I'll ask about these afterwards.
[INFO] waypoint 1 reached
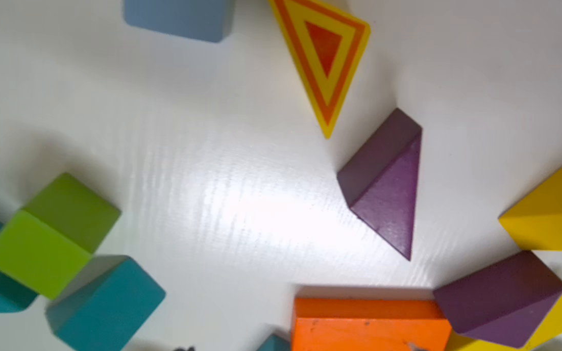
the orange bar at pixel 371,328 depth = 18.4 cm.
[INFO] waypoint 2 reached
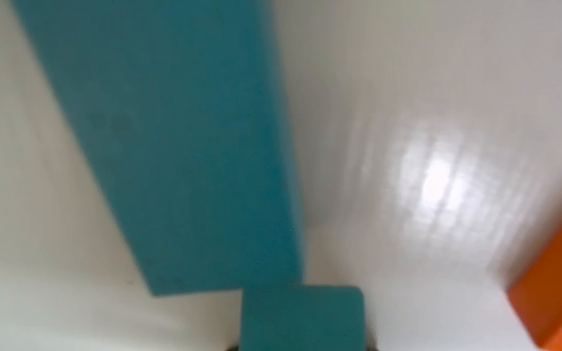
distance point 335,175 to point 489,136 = 2.9 cm.
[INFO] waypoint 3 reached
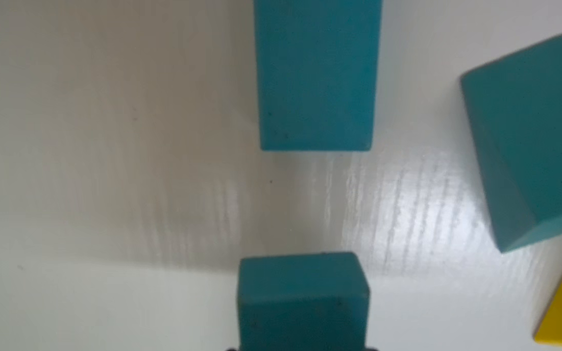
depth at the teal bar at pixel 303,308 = 7.2 cm.
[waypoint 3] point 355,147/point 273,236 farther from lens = Point 273,236.
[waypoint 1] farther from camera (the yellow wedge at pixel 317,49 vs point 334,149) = Point 334,149.
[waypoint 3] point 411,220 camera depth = 10.7 cm.
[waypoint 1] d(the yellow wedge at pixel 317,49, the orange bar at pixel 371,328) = 14.2 cm.
